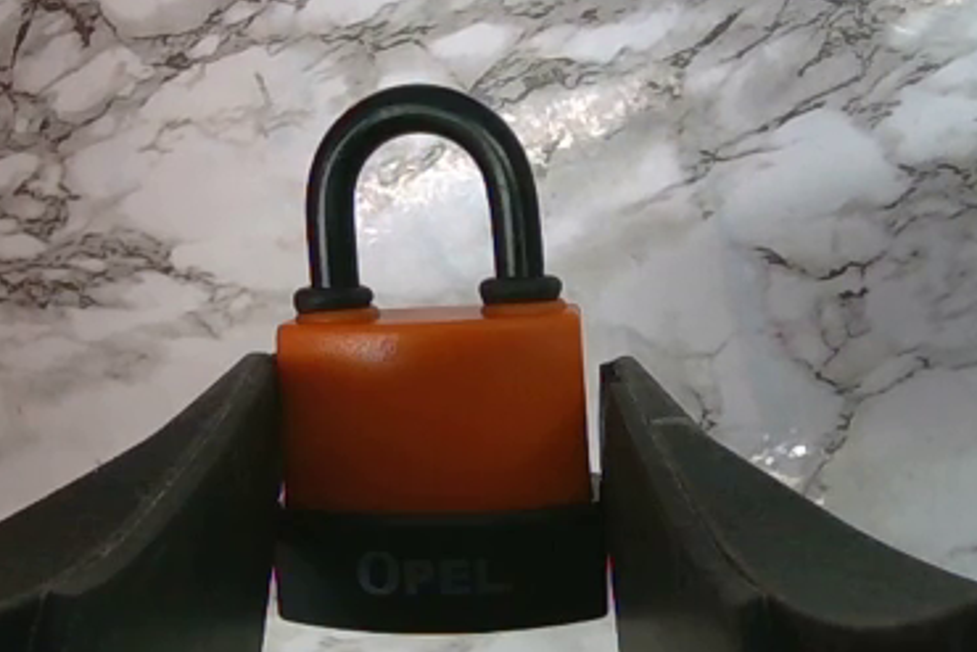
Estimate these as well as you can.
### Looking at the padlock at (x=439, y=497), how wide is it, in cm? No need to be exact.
4 cm.

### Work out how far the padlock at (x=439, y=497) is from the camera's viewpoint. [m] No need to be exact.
0.14 m.

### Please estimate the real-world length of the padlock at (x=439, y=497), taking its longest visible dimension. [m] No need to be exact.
0.07 m.

